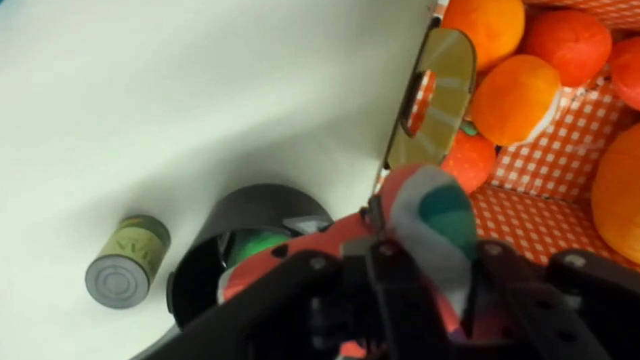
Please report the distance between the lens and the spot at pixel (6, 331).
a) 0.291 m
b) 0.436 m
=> b)
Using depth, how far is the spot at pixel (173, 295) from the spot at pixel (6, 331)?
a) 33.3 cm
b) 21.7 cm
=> b)
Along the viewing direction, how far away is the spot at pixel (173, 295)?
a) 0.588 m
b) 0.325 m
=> b)
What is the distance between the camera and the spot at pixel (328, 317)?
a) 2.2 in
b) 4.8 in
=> b)
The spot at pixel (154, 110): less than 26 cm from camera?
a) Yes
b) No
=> b)
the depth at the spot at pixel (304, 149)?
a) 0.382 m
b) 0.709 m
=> a)
